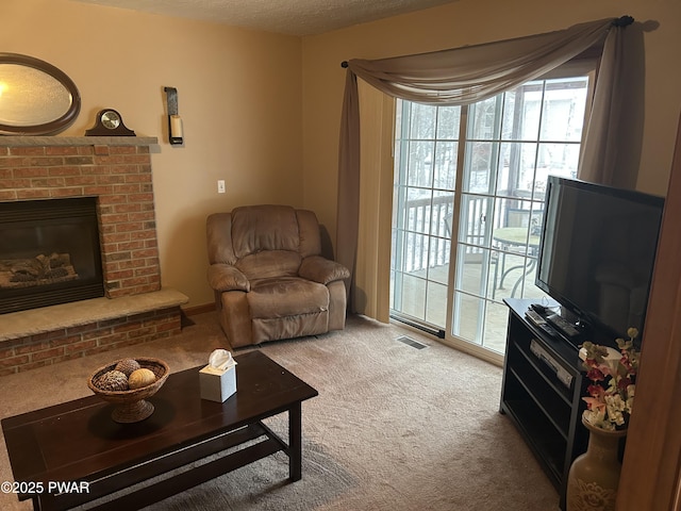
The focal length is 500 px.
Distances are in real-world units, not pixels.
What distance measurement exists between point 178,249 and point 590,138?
323 centimetres

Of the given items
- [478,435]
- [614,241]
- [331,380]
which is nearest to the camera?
[614,241]

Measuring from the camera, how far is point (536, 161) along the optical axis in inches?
123

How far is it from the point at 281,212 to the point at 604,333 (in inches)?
110

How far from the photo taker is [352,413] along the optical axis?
2.86m

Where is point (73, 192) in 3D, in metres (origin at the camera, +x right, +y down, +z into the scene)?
(-1.93, -0.46, 3.61)

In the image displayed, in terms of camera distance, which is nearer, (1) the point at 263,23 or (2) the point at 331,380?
(2) the point at 331,380

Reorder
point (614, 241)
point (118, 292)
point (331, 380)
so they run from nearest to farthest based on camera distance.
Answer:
point (614, 241) < point (331, 380) < point (118, 292)

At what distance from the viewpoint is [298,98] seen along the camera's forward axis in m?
4.79

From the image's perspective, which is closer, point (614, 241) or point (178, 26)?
point (614, 241)

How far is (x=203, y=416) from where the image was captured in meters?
2.00

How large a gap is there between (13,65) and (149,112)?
923 millimetres

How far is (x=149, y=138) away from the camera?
12.6ft

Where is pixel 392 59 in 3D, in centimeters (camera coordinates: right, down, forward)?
(38, -146, 371)

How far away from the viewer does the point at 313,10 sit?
3602 millimetres

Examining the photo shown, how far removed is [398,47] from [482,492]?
305 centimetres

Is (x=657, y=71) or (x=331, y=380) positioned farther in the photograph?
(x=331, y=380)

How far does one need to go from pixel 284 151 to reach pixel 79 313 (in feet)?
7.57

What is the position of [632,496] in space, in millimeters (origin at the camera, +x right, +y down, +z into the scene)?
(706, 583, 1203)

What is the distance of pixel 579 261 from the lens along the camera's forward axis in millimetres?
2375

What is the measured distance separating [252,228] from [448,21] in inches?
86.1

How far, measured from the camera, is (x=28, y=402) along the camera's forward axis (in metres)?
2.94

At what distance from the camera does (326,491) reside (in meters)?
2.24
